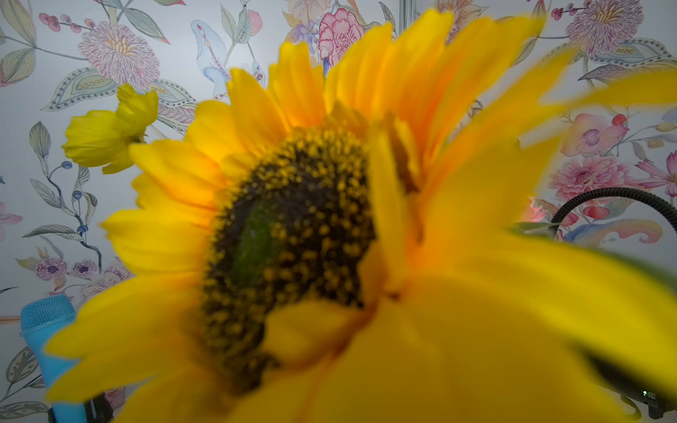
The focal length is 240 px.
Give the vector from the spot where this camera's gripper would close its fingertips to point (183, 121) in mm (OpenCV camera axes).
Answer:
(-311, -212, 389)

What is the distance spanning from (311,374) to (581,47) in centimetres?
75.9

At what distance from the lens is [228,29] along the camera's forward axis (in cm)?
50.1

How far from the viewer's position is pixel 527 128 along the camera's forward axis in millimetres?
61

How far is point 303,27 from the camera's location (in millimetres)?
594

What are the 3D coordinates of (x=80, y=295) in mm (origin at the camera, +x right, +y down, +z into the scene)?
(-474, 156, 440)

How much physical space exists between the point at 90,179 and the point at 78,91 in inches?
5.42

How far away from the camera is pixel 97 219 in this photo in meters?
0.43

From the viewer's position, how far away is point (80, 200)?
416mm

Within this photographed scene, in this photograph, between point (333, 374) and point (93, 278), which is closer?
point (333, 374)

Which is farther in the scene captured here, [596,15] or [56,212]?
[596,15]

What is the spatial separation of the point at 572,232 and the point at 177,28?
0.96m

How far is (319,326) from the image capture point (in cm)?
7.3

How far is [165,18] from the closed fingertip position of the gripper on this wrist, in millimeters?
598

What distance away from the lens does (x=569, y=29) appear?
499 millimetres

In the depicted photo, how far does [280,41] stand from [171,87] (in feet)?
0.87

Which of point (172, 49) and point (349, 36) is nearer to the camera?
point (172, 49)

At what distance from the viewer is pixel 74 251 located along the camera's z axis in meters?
0.42

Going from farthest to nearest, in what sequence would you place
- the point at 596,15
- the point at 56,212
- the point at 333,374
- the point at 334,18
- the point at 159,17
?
the point at 334,18, the point at 596,15, the point at 159,17, the point at 56,212, the point at 333,374

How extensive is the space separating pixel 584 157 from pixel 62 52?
1006 millimetres

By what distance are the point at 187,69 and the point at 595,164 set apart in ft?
2.89

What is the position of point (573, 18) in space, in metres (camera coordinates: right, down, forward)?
(0.496, -0.365, 0.491)

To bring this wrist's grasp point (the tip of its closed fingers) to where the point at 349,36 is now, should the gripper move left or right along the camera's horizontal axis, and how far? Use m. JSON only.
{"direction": "right", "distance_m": 0.039}

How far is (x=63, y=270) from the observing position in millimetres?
420

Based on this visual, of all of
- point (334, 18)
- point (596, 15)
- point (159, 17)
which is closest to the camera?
point (159, 17)

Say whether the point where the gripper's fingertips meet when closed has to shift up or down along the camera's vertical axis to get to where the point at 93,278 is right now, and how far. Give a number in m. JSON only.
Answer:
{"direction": "down", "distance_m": 0.078}

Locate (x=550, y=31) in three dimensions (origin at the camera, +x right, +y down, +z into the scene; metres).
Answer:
(0.476, -0.361, 0.523)
